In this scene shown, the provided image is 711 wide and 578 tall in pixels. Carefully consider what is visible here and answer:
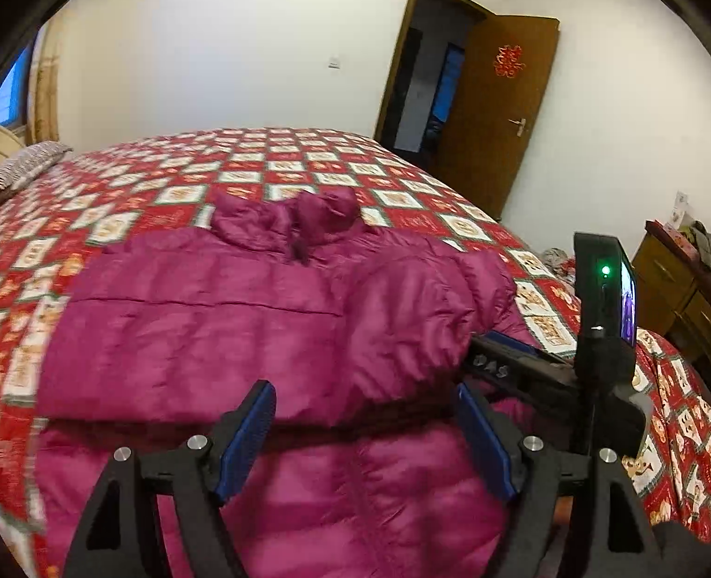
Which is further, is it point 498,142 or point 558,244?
point 498,142

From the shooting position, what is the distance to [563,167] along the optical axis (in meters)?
1.359

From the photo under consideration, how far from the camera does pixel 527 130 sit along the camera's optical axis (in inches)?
58.80

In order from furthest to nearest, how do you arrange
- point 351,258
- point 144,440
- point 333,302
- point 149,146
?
1. point 149,146
2. point 351,258
3. point 333,302
4. point 144,440

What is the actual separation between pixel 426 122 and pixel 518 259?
12.737ft

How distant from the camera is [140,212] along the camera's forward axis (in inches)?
12.22

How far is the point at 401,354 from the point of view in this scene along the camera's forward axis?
0.140 meters

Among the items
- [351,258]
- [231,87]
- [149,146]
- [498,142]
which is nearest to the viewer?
[351,258]

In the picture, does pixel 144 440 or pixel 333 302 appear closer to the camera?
pixel 144 440

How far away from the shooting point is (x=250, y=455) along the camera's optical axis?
7.7 centimetres

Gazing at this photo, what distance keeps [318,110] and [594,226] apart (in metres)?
1.944

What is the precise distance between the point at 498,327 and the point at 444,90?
4079 millimetres

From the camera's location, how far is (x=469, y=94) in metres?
1.867

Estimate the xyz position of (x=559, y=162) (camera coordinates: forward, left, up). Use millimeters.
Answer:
(1381, -1311, 856)

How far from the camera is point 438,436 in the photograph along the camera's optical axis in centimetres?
14.2

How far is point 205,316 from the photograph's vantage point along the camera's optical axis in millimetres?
181

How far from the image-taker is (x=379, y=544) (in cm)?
9.3

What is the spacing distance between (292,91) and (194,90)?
66.8 centimetres

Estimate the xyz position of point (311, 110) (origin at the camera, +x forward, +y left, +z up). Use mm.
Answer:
(1703, 316, 1255)

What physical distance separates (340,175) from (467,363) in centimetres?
48.2

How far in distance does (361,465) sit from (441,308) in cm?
9.4

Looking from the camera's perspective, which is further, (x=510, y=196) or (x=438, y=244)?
(x=510, y=196)

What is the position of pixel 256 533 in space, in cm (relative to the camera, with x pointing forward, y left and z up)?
(8.6, 4.6, -10.7)
